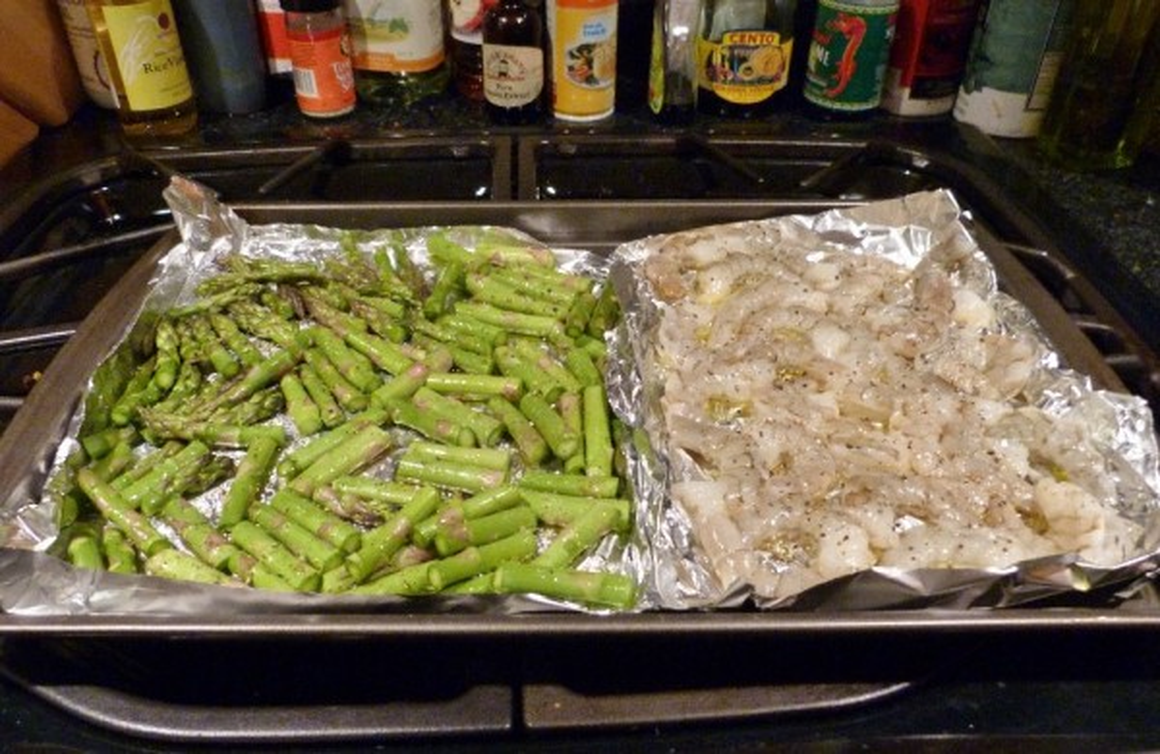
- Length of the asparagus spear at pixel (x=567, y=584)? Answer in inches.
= 1.9
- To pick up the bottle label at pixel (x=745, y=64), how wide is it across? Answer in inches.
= 1.9
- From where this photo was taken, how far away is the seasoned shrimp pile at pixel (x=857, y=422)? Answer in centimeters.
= 48.7
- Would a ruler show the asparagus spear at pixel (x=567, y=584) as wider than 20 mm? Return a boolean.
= False
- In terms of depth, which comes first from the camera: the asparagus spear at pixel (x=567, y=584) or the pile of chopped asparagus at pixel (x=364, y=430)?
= asparagus spear
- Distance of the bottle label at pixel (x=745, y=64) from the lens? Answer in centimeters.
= 65.7
